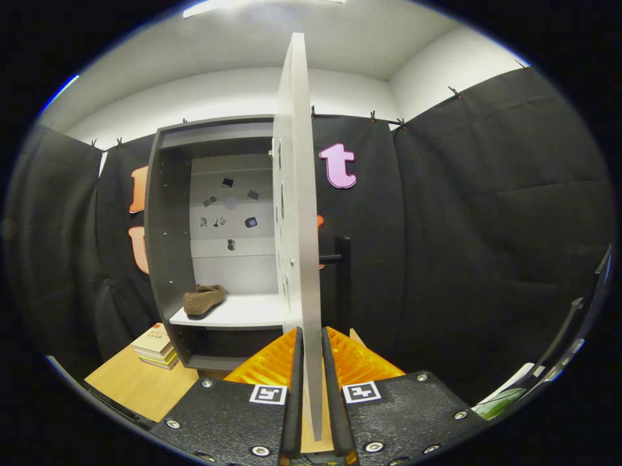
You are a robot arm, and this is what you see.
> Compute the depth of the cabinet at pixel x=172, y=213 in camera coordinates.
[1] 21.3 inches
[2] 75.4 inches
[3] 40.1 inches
[1]
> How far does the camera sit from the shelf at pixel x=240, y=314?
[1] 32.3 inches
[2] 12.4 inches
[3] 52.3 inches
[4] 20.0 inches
[4]
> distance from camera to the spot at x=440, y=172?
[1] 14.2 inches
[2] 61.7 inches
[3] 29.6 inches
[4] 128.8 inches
[3]
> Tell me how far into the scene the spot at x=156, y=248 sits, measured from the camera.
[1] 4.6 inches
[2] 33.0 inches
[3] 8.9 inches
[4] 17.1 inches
[4]
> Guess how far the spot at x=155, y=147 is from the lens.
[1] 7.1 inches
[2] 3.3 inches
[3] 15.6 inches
[3]
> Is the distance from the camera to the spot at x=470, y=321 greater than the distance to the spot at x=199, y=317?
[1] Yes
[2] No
[1]
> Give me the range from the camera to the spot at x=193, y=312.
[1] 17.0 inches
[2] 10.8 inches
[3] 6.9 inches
[1]
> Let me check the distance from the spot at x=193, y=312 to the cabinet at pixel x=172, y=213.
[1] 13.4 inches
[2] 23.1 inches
[1]
